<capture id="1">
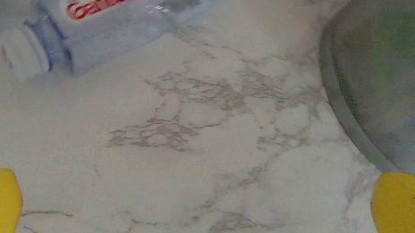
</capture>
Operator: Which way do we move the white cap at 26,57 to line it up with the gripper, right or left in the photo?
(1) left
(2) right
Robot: (2) right
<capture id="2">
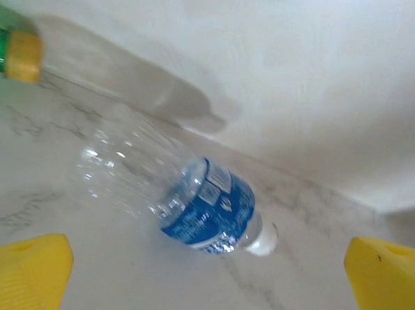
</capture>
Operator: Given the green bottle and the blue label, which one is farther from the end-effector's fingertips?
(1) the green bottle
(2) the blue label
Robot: (1) the green bottle
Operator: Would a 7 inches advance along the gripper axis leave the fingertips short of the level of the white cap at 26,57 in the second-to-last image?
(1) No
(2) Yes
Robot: (1) No
